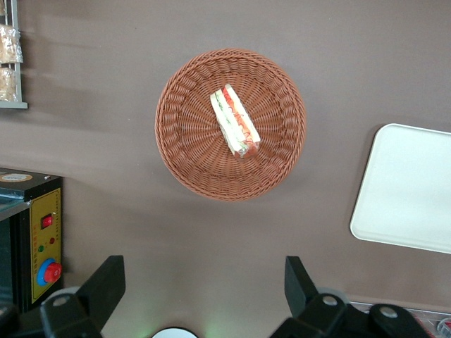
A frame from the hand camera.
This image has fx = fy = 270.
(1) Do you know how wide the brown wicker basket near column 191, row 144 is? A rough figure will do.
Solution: about 0.29 m
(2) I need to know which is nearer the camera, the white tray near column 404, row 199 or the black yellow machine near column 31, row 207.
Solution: the black yellow machine
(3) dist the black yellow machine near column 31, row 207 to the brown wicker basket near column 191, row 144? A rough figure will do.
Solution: about 0.33 m
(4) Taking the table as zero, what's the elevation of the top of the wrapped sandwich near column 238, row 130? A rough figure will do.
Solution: about 0.13 m
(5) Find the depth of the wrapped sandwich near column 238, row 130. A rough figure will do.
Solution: about 0.48 m
